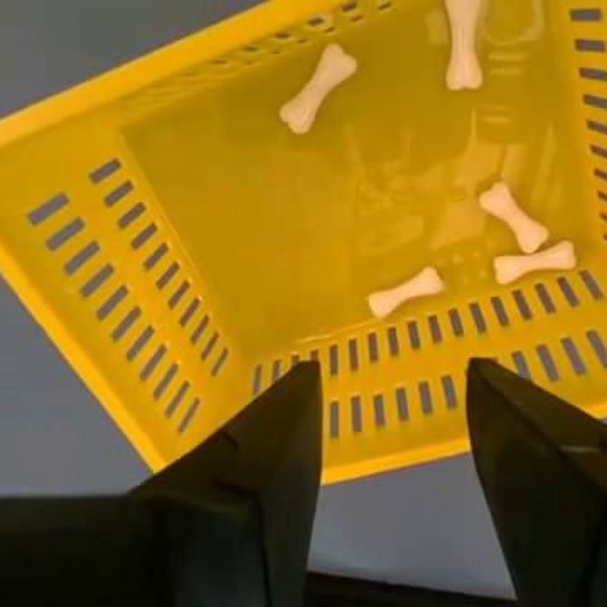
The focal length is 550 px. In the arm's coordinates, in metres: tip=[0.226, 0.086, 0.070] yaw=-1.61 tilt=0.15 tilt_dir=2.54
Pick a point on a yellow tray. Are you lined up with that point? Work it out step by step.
Yellow tray: pixel (226, 221)
Spot straight below the gripper: (397, 251)
Offset right in the picture ≈ -0.053 m
Offset up in the picture ≈ 0.010 m
Picture right, in the arm's axes = (cos(yaw), sin(yaw)) = (cos(-1.61), sin(-1.61)) = (-0.039, -0.999)
Picture up, in the arm's axes = (-sin(yaw), cos(yaw)) = (0.999, -0.039)
Move = offset right × picture right + offset up × picture up = -0.053 × (-0.039, -0.999) + 0.010 × (0.999, -0.039) = (0.012, 0.053) m
Target = tip + move = (0.226, 0.086) + (0.012, 0.053) = (0.238, 0.139) m
Distance to move = √(0.012² + 0.053²) = 0.054 m
Lined up (within 0.02 m)? 0.054 ≥ 0.02, so no
